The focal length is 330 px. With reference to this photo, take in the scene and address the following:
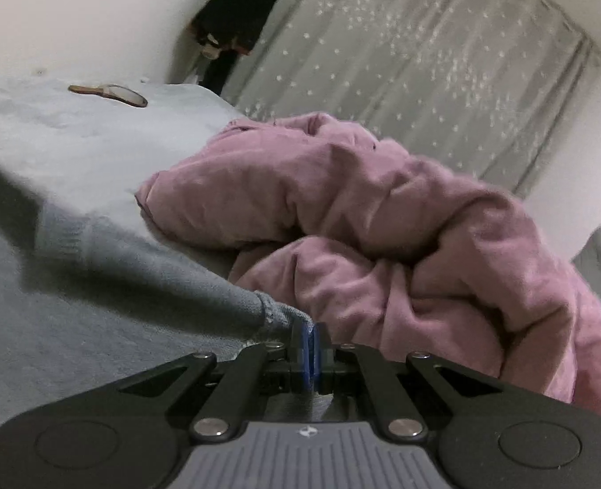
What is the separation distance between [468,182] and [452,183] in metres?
0.011

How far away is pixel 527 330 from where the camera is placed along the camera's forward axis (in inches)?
6.71

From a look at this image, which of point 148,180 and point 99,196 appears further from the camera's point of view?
point 148,180

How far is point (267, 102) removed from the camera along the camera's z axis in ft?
7.254

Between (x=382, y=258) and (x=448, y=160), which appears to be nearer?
(x=382, y=258)

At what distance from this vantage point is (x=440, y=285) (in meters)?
0.209

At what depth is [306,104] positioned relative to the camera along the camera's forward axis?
2.192m

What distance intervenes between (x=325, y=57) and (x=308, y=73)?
169mm

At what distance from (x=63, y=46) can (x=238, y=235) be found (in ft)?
5.077

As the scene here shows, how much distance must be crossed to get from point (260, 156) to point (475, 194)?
0.188 metres

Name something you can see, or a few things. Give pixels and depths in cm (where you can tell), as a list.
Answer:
- big crumpled pink duvet (394, 227): 23.9 cm
- sweater (137, 272)

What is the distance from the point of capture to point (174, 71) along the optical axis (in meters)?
2.113

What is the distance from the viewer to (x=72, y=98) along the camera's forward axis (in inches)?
20.94

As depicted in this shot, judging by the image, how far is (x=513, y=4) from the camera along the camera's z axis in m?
1.645

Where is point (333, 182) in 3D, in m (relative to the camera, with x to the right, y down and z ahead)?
(0.027, -0.051, 0.267)

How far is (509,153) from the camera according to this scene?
2.139m

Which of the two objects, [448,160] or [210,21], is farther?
[448,160]

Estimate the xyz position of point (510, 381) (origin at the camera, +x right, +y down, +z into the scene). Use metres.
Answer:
(0.136, 0.088, 0.169)
